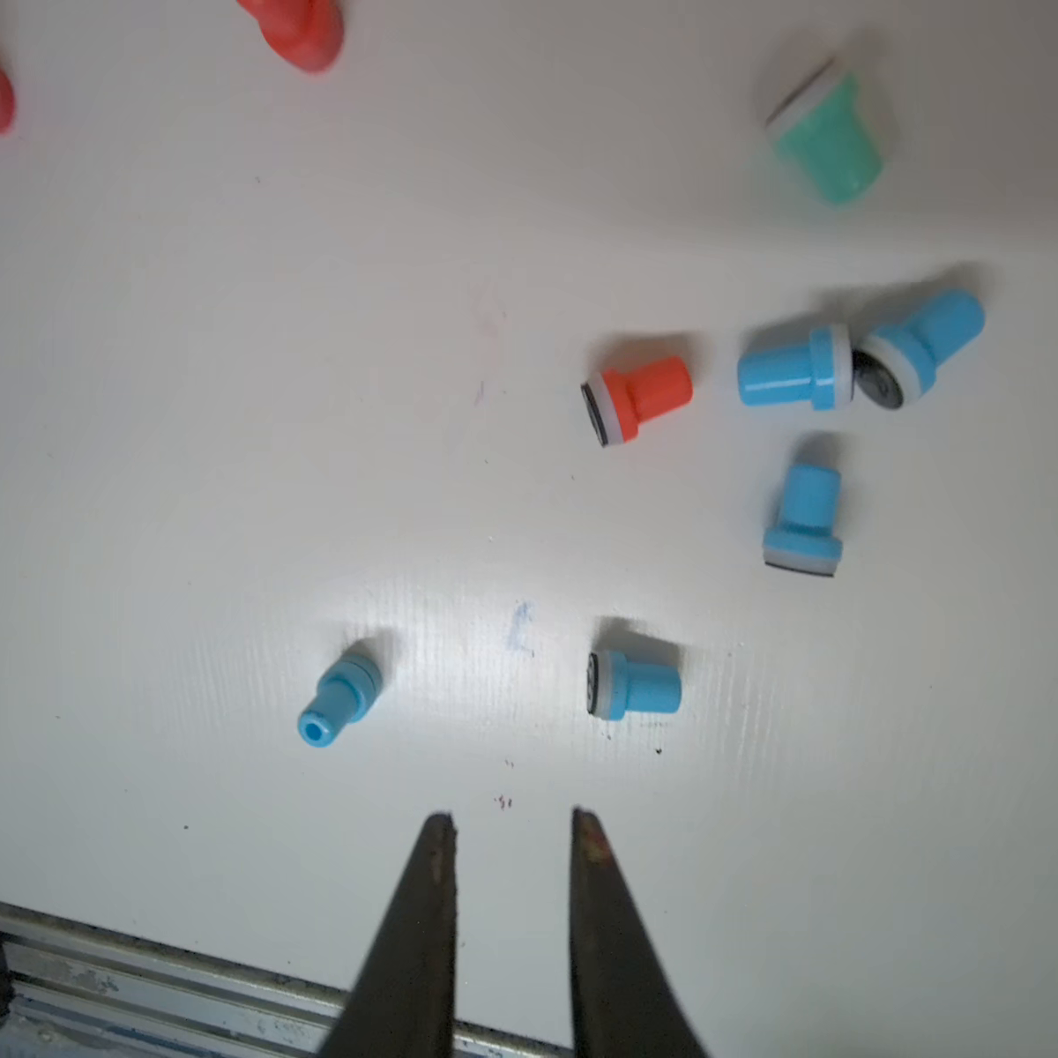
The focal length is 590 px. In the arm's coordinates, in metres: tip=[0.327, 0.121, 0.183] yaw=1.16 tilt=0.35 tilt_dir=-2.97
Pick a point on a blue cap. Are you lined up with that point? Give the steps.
Blue cap: at (800, 545)
Spot straight below the gripper: (588, 580)
Error right in the image ≈ 0.075 m
Error up in the image ≈ 0.023 m
Image right, in the arm's axes = (cos(yaw), sin(yaw)) = (cos(1.16), sin(1.16)) = (0.399, 0.917)
Image up, in the arm's axes = (-sin(yaw), cos(yaw)) = (-0.917, 0.399)
Move = error right × image right + error up × image up = 0.075 × (0.399, 0.917) + 0.023 × (-0.917, 0.399) = (0.009, 0.078) m
New position = tip + move = (0.327, 0.121) + (0.009, 0.078) = (0.336, 0.199) m
Length of the move = √(0.009² + 0.078²) = 0.079 m
Lined up (within 0.02 m)? 0.079 ≥ 0.02, so no
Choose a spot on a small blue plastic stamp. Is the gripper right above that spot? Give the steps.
Small blue plastic stamp: at (348, 689)
Spot straight below the gripper: (588, 580)
Error right in the image ≈ -0.105 m
Error up in the image ≈ -0.051 m
Image right, in the arm's axes = (cos(yaw), sin(yaw)) = (cos(1.16), sin(1.16)) = (0.399, 0.917)
Image up, in the arm's axes = (-sin(yaw), cos(yaw)) = (-0.917, 0.399)
Move = error right × image right + error up × image up = -0.105 × (0.399, 0.917) + (-0.051) × (-0.917, 0.399) = (0.005, -0.117) m
New position = tip + move = (0.327, 0.121) + (0.005, -0.117) = (0.332, 0.004) m
Length of the move = √(0.005² + (-0.117)²) = 0.117 m
Lined up (within 0.02 m)? 0.117 ≥ 0.02, so no
